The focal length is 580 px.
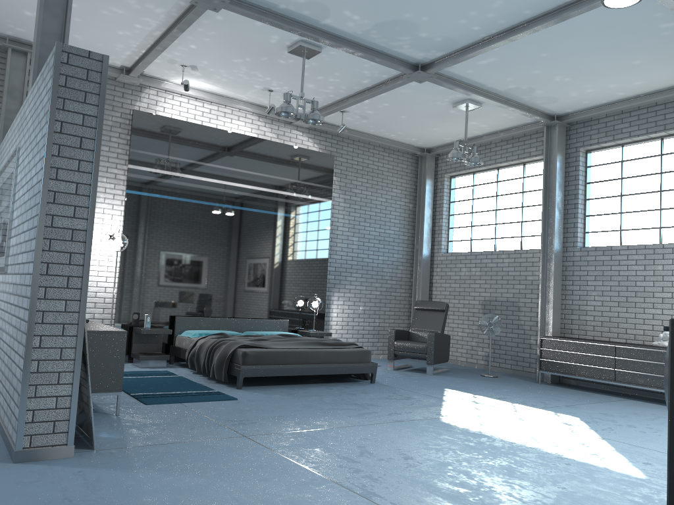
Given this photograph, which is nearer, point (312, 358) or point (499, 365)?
point (312, 358)

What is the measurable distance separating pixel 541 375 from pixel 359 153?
486cm

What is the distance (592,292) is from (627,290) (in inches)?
20.5

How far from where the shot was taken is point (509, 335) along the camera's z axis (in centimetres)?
949

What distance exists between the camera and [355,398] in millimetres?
6184

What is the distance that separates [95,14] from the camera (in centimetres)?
642

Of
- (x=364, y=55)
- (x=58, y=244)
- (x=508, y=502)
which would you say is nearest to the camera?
(x=508, y=502)

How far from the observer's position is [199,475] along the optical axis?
10.9ft

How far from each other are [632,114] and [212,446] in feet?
23.8

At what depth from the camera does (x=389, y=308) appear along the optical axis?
10.8m

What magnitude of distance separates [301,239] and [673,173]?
545cm

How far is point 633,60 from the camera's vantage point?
22.3 feet

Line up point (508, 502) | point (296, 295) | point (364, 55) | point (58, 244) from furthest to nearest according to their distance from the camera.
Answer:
point (296, 295)
point (364, 55)
point (58, 244)
point (508, 502)

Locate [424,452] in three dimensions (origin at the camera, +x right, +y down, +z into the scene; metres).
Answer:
(0.62, 1.41, 4.13)

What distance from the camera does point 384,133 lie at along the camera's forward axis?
1028 cm

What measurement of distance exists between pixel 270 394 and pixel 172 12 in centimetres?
421

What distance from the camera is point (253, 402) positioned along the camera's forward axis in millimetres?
5656

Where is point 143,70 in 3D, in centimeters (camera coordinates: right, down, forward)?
(-255, -239, 766)

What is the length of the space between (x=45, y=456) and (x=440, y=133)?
8.24m

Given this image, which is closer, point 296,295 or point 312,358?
point 312,358

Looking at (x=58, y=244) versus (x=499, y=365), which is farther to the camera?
(x=499, y=365)

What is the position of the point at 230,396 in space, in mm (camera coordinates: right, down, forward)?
(-1061, 1433, 5791)

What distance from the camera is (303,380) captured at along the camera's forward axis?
7322 mm
